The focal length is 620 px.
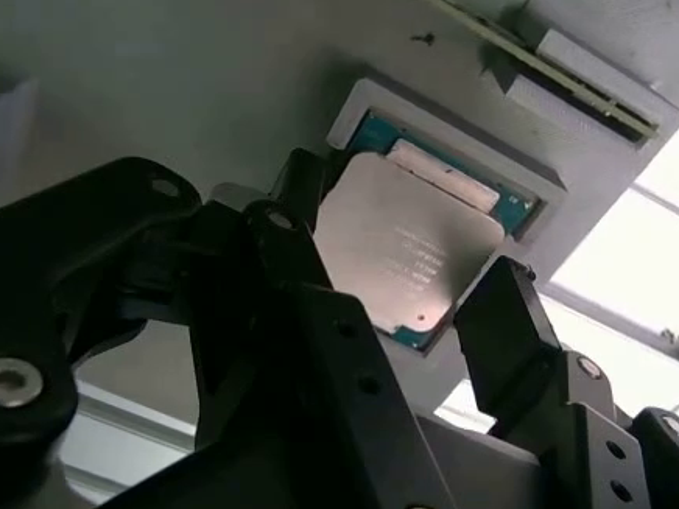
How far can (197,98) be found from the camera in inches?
5.98

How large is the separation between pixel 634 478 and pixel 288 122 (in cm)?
10.8

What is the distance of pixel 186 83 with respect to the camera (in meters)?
0.15

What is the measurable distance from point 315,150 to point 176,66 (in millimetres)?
38

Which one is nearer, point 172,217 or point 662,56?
point 172,217

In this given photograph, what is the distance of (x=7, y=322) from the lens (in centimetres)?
7.0

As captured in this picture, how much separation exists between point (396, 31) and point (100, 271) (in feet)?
0.29

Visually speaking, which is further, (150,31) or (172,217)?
(150,31)

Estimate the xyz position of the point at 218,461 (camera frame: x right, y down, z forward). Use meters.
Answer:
(-0.014, 0.024, 0.071)

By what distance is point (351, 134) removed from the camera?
14.0cm

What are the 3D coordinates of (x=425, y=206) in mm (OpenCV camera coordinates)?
(21, -11, 146)

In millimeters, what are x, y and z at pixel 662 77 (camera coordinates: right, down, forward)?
(75, -41, 140)

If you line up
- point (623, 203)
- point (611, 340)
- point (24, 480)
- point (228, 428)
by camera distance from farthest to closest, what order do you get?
point (611, 340), point (623, 203), point (228, 428), point (24, 480)

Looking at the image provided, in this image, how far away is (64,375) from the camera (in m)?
0.07

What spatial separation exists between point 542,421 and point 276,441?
0.171 ft

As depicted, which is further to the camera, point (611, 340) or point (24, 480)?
point (611, 340)

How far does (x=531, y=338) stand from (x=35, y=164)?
13.2 cm

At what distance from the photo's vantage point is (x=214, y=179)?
163mm

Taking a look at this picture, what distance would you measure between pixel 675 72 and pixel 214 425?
12.7 centimetres

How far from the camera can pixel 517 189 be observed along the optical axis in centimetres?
14.6

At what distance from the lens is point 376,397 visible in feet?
0.26

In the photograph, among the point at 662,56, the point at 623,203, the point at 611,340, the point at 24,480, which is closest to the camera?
the point at 24,480

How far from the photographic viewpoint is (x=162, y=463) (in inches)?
9.07
